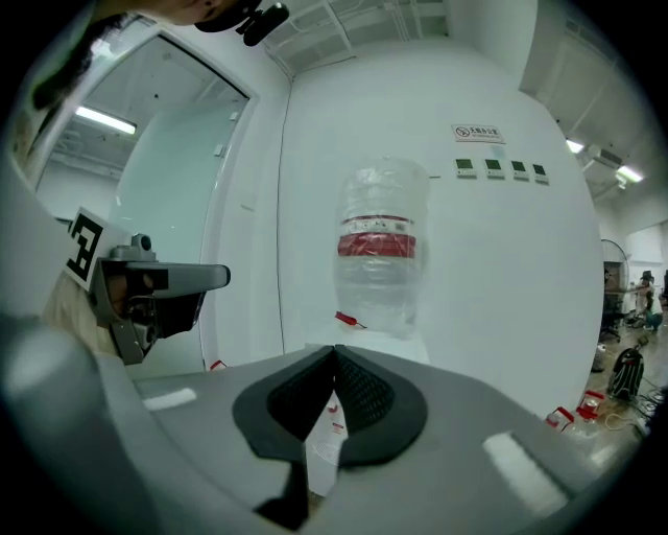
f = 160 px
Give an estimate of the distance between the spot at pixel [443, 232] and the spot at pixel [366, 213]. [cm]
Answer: about 36.2 cm
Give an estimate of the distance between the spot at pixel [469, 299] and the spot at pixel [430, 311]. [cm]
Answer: about 15.6 cm
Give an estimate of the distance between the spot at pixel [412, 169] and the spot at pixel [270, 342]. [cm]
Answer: about 101.9 cm
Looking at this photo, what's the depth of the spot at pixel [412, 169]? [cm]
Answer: about 36.9 cm
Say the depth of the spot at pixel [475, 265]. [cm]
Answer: about 47.0 cm
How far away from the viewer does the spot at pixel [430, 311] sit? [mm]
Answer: about 523 mm
